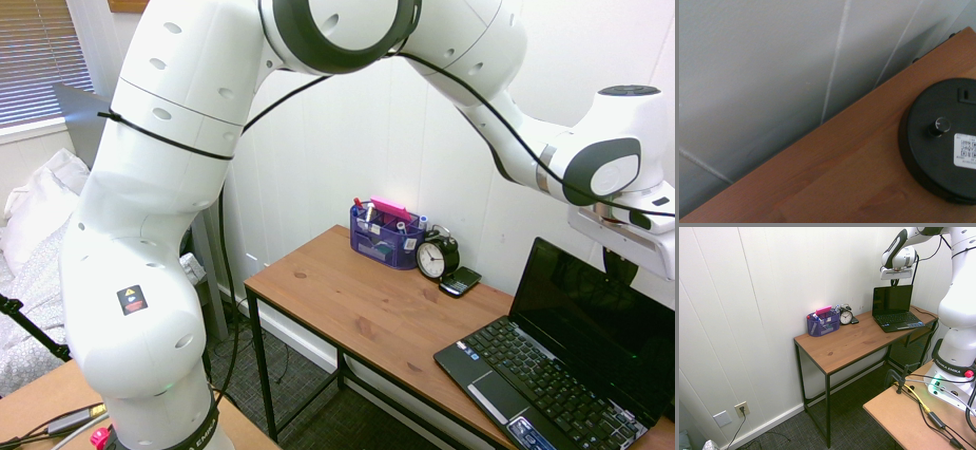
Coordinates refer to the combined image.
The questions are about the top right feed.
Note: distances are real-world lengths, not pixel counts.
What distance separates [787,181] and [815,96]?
0.10m

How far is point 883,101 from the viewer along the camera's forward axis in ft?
1.15

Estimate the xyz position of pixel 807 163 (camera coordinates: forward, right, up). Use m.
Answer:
(0.318, -0.019, -0.050)

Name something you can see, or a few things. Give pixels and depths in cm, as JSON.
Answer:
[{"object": "round black disc", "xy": [949, 142], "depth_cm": 31.1}]

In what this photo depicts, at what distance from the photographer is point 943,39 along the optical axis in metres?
0.50

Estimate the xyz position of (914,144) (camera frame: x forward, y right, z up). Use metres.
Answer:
(0.308, 0.080, -0.031)

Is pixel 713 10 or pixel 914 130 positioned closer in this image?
pixel 713 10

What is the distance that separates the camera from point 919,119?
31.7 centimetres

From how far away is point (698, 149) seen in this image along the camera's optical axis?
0.914ft

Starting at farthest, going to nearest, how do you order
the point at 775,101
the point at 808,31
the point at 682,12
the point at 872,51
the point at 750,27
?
the point at 872,51 > the point at 775,101 > the point at 808,31 > the point at 750,27 > the point at 682,12

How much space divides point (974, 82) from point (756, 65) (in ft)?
0.73

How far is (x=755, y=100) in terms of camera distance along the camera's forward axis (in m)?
0.27

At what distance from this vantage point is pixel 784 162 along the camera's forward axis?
1.036 feet

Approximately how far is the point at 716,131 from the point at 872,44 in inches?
6.82

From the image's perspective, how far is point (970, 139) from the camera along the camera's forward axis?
0.31m

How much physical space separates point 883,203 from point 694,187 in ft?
0.64

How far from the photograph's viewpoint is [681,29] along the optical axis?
16.1 cm

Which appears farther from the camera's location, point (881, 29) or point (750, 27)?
point (881, 29)
